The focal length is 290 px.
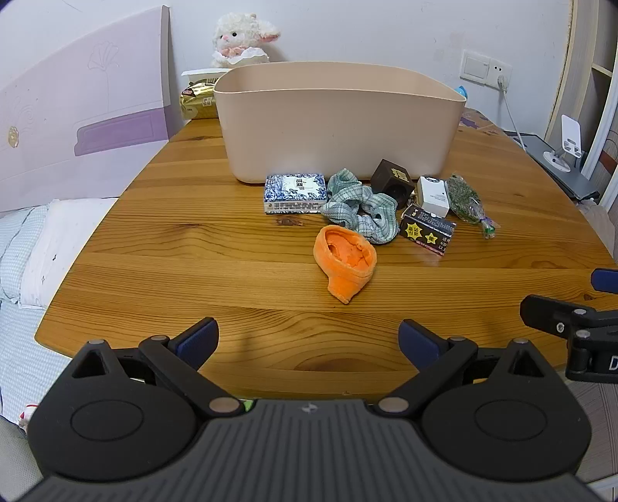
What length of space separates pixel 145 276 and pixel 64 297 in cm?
10.3

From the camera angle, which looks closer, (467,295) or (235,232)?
(467,295)

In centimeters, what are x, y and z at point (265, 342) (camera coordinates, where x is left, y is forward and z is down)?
(3.1, 19.7, 6.5)

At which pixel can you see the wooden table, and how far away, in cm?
(174, 270), 24.1 cm

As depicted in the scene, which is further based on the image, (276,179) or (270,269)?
(276,179)

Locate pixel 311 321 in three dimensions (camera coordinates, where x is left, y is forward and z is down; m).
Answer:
(-0.002, 0.209, 0.052)

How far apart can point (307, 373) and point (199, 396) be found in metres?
0.130

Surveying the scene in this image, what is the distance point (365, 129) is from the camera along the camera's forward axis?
0.914 feet

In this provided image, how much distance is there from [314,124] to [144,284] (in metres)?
0.225

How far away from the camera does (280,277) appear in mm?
240

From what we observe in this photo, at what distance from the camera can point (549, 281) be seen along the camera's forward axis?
0.763ft

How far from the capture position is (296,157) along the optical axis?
11.95 inches

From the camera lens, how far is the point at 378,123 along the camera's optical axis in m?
0.274

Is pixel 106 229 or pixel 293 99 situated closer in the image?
pixel 293 99

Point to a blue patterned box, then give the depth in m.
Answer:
[296, 192], 0.287 m

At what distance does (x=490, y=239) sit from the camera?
27.5cm

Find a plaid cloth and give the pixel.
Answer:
(361, 211)

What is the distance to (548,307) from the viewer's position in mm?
116

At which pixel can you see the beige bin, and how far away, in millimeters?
(340, 124), 273 millimeters

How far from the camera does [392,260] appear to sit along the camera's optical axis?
25.3cm

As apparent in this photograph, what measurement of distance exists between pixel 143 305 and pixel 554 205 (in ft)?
1.867
